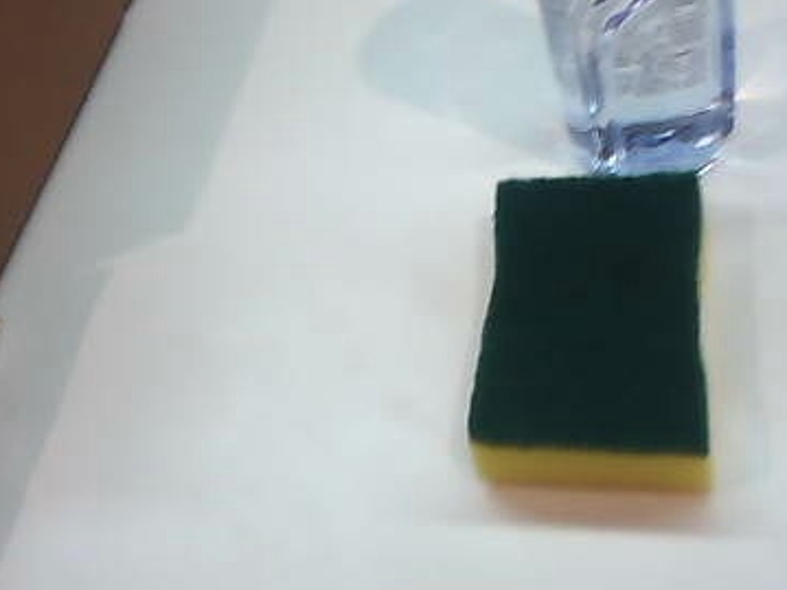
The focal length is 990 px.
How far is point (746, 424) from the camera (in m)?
0.30
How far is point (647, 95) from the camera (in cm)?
33.5
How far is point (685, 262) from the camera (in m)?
0.31
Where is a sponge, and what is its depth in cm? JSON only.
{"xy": [590, 376], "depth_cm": 29.5}
